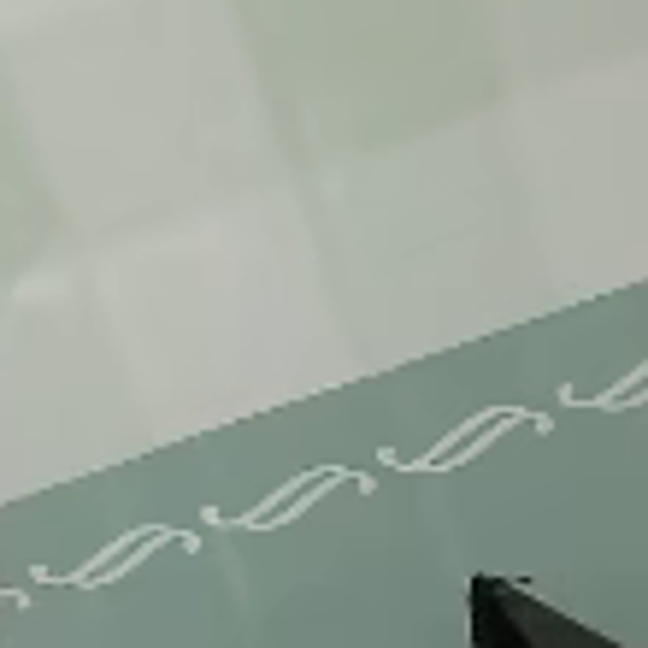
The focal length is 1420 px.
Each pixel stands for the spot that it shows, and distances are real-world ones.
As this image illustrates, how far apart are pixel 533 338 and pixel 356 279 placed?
0.03m

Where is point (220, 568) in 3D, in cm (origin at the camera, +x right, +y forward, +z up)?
(-2.0, 26.9, -4.7)

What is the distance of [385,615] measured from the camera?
0.901 feet

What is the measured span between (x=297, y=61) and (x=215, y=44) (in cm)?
1.4

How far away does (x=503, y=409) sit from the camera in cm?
26.3

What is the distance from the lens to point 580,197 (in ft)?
0.82

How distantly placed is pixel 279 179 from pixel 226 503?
0.06 meters

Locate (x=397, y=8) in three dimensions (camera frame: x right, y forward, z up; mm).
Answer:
(12, 239, 52)

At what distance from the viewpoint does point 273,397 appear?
0.849ft

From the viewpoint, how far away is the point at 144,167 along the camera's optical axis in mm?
243

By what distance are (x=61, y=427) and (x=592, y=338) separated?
0.10 metres

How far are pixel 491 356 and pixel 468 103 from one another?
46 millimetres

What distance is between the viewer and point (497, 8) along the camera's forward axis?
0.24 meters

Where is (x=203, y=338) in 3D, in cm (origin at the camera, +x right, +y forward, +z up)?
(-2.2, 25.4, -0.3)

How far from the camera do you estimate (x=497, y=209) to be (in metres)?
0.25

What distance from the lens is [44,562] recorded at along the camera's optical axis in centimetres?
26.5

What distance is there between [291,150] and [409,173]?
2.1 centimetres

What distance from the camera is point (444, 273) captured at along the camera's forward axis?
0.833 feet
